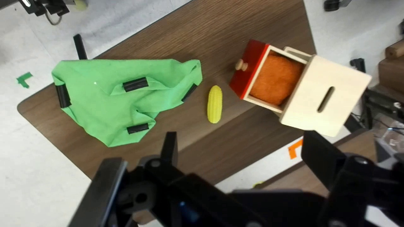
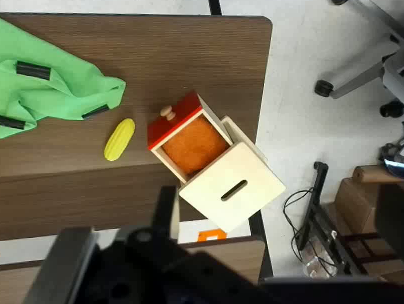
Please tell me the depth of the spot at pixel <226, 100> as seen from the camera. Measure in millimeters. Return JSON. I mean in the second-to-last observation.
{"value_mm": 547}
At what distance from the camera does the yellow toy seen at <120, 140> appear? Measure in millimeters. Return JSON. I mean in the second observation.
{"value_mm": 674}
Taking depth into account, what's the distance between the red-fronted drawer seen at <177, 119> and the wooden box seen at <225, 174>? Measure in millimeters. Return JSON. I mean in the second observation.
{"value_mm": 122}
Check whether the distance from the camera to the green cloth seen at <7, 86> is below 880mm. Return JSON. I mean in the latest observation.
{"value": true}
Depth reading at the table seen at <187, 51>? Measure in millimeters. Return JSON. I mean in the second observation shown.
{"value_mm": 622}
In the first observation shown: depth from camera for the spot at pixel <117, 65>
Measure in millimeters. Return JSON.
{"value_mm": 458}
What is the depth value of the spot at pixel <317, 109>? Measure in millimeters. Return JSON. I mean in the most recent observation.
{"value_mm": 1403}
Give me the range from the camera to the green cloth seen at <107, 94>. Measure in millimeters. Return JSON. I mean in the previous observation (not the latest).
{"value_mm": 479}
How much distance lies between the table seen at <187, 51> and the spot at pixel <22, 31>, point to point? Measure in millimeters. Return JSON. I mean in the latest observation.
{"value_mm": 250}
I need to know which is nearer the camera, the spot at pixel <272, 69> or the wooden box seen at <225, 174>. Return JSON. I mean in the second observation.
{"value": "wooden box seen at <225, 174>"}
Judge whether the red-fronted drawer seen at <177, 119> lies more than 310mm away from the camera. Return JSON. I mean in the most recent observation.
{"value": true}
